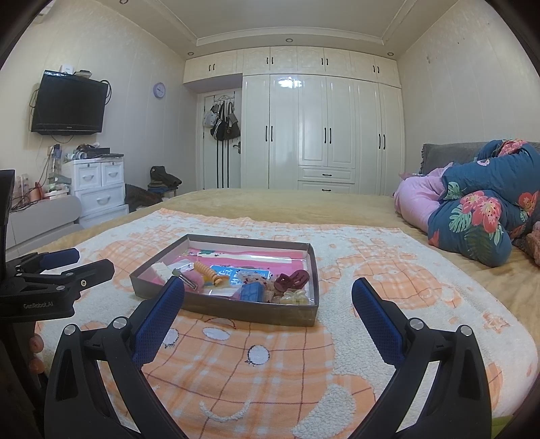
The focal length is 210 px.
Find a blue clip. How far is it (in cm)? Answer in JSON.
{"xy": [252, 291], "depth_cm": 27.8}
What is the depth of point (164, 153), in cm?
249.1
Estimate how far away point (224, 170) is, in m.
3.36
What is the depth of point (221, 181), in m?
3.42
